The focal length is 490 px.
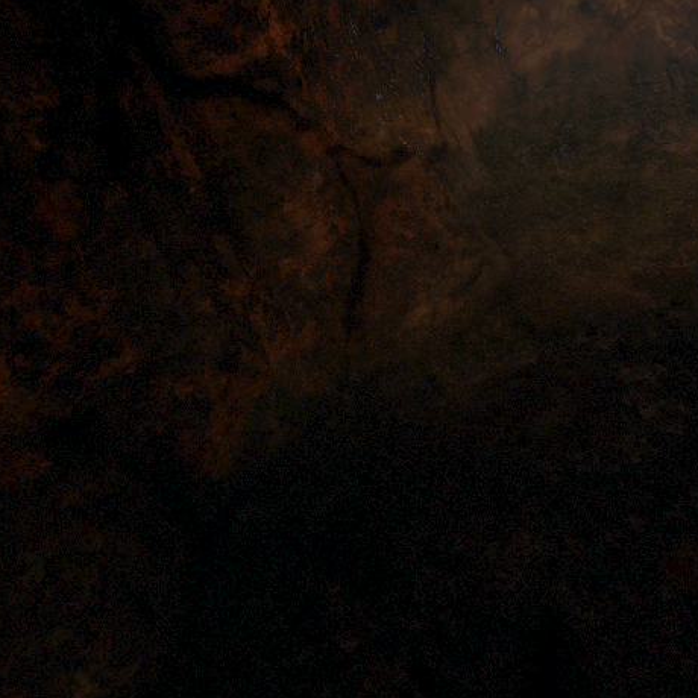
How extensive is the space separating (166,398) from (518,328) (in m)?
2.13

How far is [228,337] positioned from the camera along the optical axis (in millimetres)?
2744

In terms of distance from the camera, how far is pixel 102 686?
1924 millimetres

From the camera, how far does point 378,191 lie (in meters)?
2.99

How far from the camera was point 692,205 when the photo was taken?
3.64m

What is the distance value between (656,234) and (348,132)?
2531mm

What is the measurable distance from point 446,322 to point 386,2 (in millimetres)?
2790

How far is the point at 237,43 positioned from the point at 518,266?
2.41 meters

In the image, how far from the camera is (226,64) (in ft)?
7.72

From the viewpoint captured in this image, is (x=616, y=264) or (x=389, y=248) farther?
(x=616, y=264)

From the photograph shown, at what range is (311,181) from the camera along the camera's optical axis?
2.85 metres

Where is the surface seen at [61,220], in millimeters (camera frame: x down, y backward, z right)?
(-541, -2050, -1187)

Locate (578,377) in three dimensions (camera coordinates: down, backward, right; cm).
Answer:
(15, -274, 133)

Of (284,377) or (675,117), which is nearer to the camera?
(284,377)

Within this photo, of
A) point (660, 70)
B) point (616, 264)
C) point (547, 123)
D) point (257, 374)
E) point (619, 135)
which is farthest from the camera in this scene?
point (660, 70)

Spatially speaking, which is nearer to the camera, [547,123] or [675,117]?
[675,117]

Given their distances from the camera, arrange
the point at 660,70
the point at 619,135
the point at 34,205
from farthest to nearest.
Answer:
the point at 660,70 → the point at 619,135 → the point at 34,205

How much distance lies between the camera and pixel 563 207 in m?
4.07

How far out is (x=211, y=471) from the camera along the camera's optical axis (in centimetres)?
261

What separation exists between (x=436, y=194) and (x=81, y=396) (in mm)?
2526

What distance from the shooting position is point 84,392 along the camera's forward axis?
228cm

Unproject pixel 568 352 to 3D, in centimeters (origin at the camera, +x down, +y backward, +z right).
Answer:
(1, -287, 133)

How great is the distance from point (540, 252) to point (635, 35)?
14.3ft
